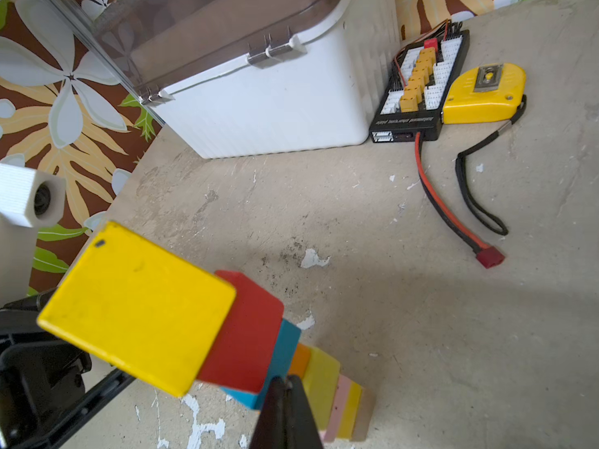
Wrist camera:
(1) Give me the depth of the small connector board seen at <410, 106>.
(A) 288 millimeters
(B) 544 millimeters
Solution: (A) 288 millimeters
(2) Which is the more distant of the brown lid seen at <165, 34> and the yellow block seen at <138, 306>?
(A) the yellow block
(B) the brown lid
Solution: (B) the brown lid
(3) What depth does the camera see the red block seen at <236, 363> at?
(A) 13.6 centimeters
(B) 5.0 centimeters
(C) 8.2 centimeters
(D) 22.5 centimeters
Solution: (C) 8.2 centimeters
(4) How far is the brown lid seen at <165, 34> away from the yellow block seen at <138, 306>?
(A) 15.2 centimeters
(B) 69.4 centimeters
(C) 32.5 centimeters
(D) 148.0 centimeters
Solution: (C) 32.5 centimeters
